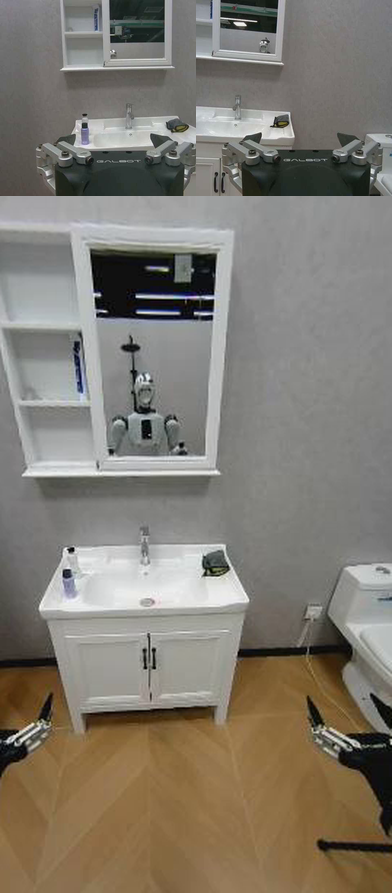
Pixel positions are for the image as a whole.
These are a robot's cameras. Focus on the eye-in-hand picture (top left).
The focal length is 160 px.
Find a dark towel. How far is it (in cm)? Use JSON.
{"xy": [177, 125], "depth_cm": 108.5}
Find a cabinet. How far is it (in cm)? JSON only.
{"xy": [80, 48], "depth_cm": 117.4}
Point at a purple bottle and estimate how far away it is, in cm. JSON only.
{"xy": [84, 133], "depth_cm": 89.0}
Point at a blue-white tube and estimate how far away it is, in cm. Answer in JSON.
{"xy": [96, 18], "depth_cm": 113.1}
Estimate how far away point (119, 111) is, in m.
1.242
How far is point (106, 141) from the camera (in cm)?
110.7
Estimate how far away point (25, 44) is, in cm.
114.7
